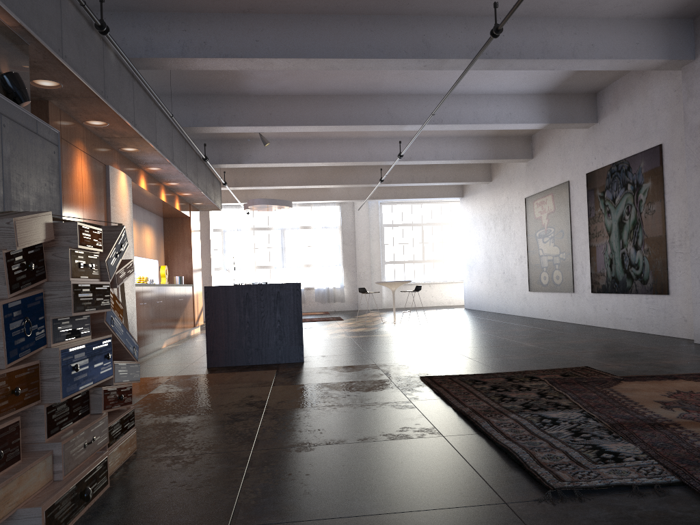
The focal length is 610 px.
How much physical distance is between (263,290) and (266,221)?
553 inches

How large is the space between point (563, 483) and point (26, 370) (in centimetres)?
223

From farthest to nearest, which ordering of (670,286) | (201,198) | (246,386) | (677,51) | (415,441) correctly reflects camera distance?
(201,198), (670,286), (677,51), (246,386), (415,441)

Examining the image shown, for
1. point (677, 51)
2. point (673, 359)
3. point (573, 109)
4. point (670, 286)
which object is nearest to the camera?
point (673, 359)

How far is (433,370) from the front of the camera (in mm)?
6147

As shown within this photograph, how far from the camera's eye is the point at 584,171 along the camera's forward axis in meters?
10.8

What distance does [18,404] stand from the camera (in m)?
2.28

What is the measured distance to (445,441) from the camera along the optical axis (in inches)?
135

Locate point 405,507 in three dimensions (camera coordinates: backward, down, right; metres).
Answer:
(-2.45, 0.94, 0.12)

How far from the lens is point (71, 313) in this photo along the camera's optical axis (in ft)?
8.46

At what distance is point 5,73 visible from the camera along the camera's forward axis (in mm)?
3904

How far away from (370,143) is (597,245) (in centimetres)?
507

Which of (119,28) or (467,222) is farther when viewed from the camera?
(467,222)

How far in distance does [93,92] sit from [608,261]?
804 cm

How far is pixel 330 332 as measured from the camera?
11.7m

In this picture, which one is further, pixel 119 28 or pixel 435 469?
pixel 119 28

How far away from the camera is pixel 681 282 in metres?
8.16

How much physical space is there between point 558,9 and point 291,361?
16.9 ft

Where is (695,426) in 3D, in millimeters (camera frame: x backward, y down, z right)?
(-3407, 847, 1800)

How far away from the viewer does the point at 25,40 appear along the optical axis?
167 inches

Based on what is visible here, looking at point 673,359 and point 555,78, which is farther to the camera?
point 555,78

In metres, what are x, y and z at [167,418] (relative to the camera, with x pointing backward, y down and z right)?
(-4.36, 1.03, -1.50)

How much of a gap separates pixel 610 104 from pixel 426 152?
13.4ft
